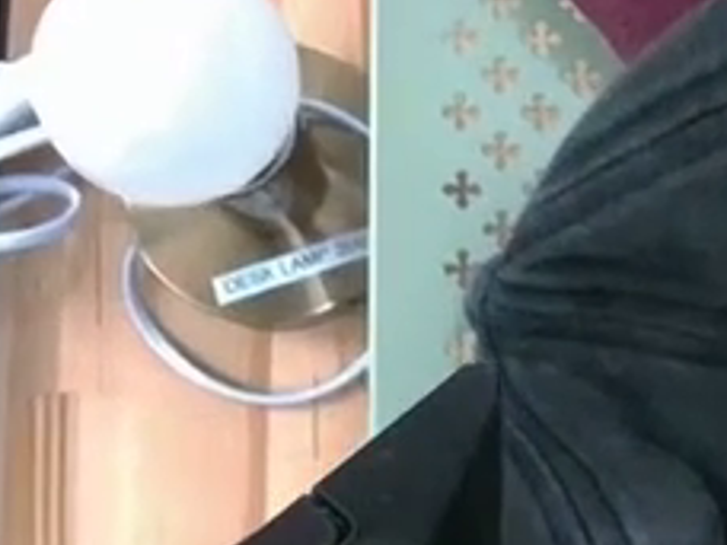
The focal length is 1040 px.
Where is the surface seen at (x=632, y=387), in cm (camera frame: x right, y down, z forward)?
(3.6, 1.5, 13.5)

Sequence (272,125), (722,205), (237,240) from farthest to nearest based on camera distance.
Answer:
(237,240) > (272,125) > (722,205)

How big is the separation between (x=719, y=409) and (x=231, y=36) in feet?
0.485

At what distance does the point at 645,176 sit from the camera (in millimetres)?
131

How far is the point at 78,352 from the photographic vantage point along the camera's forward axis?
1.198 ft

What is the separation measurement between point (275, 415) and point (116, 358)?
2.24 inches

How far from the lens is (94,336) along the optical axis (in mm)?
365

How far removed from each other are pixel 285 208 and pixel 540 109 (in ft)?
0.470

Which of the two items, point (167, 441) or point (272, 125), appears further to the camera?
point (167, 441)

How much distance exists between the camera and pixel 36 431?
36.3 centimetres

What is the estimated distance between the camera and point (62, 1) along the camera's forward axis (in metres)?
0.236

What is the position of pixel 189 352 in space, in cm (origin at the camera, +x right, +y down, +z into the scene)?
(-5.6, 2.6, 36.0)

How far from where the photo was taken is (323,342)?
0.355 m

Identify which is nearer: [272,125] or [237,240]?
[272,125]

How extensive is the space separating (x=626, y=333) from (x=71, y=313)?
0.876ft

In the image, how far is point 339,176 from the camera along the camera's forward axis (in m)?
0.343

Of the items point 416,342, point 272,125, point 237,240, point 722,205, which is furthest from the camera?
point 237,240

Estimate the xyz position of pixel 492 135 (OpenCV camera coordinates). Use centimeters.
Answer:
(2.7, -2.8, 21.0)

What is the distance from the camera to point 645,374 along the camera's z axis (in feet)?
0.443

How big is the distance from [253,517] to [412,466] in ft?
0.920

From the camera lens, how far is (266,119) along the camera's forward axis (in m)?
0.245

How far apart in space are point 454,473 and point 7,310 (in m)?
0.316

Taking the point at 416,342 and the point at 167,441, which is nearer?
the point at 416,342
